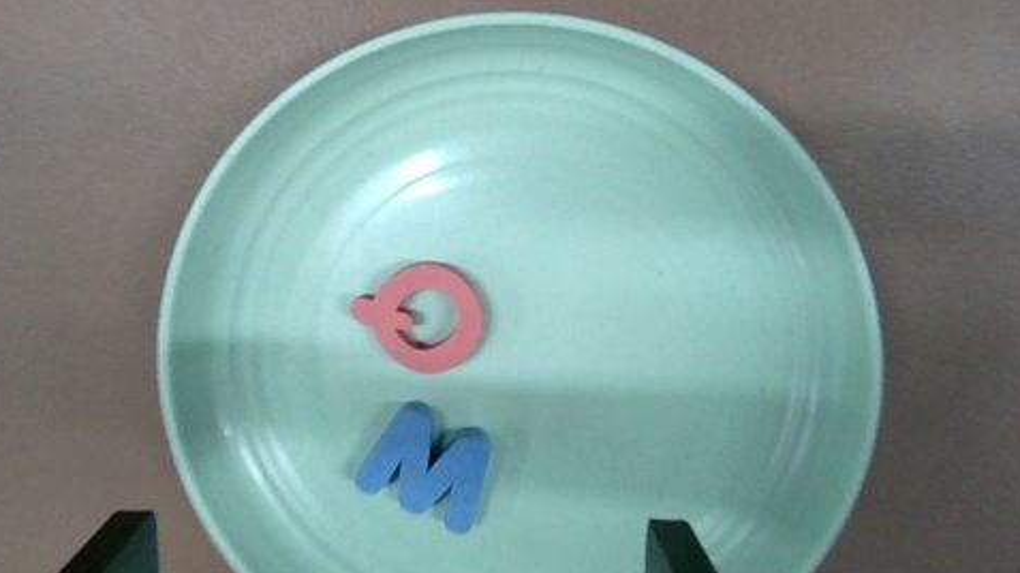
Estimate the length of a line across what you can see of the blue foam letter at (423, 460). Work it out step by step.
Actual span: about 3.4 cm
Edges: (379, 441), (482, 487)
Apparent span = sqrt((482 - 379)^2 + (487 - 441)^2) = 113 px
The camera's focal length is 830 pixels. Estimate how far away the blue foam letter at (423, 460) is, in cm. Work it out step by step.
Depth = focal length * actual span / apparent span = 830 * 3.4 / 113 = 25.0 cm
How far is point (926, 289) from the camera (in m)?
0.242
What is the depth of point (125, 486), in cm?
27.4
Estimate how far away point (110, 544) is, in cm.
13.4
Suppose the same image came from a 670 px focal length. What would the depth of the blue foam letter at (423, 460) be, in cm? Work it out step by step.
Depth = focal length * actual span / apparent span = 670 * 3.4 / 113 = 20.2 cm
